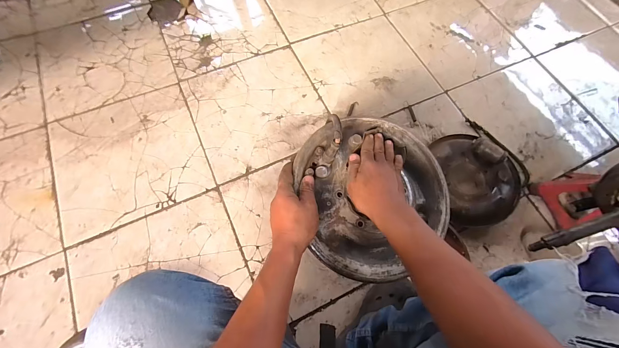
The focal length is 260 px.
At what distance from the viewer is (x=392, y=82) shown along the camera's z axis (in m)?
0.901

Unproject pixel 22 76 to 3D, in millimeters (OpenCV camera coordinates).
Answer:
(-917, -311, 844)

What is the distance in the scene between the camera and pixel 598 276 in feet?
1.076

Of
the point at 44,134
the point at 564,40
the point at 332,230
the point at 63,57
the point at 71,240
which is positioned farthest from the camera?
the point at 564,40

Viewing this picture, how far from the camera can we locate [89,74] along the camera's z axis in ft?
2.833

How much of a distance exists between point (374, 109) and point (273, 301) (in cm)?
70.8

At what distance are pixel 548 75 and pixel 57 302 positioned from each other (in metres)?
1.644

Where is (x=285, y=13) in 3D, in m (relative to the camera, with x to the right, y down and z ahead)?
(-0.089, -0.597, 0.985)

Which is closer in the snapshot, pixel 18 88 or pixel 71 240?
pixel 71 240

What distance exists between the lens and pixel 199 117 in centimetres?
83.8

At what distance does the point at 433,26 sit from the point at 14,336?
5.027 feet

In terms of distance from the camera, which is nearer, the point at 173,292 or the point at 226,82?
the point at 173,292

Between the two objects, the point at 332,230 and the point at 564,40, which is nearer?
the point at 332,230

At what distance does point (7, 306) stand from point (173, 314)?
2.254 feet

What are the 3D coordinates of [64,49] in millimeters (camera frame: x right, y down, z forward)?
(-819, -416, 883)

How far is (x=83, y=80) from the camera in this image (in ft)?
2.791

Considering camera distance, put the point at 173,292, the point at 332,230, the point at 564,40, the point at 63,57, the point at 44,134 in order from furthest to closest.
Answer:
the point at 564,40
the point at 63,57
the point at 44,134
the point at 332,230
the point at 173,292

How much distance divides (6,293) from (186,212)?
1.476 ft

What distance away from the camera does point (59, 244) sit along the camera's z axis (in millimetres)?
686

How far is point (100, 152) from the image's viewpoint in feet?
2.549

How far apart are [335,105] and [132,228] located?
691mm

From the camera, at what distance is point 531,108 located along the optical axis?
88.1 cm

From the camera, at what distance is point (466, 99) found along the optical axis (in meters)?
0.892
